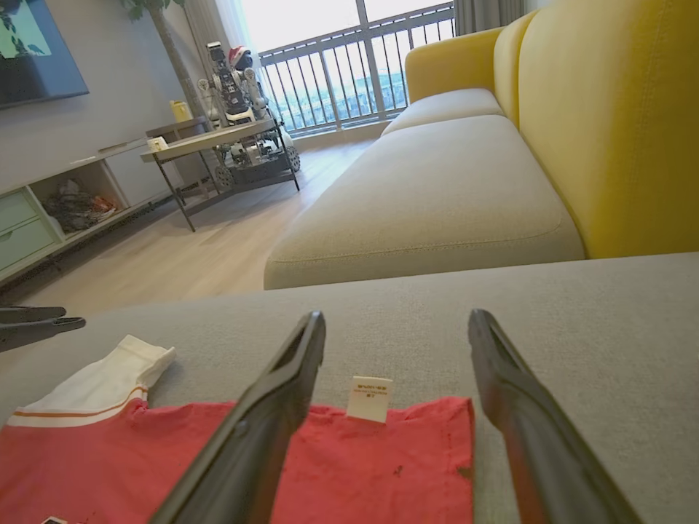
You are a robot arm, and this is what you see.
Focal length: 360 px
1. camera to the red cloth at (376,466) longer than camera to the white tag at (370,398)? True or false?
False
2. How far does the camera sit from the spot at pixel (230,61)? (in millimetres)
2753 mm
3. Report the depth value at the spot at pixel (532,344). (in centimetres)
26.0 cm
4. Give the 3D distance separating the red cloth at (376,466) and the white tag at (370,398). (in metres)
0.051 m
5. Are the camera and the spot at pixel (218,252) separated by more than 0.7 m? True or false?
True
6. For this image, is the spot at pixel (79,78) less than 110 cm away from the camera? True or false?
False
